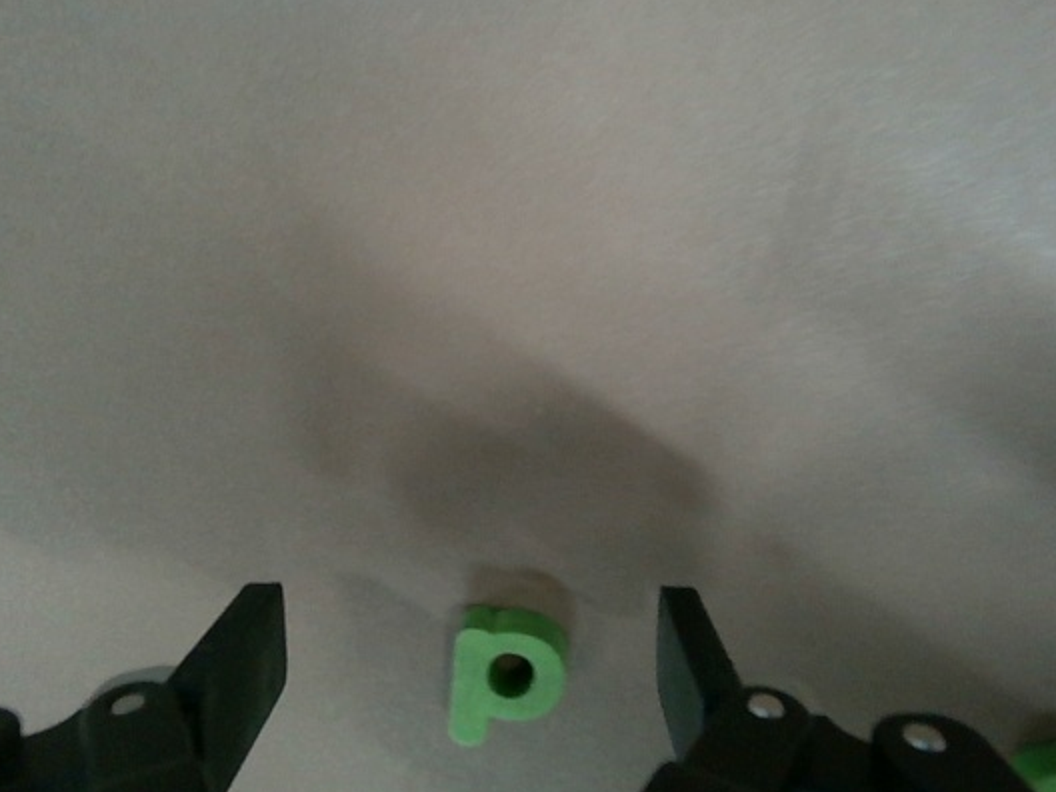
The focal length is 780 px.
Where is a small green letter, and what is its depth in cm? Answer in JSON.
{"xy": [509, 651], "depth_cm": 16.0}
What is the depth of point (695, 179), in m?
0.137
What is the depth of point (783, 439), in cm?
15.0
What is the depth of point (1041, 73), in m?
0.127
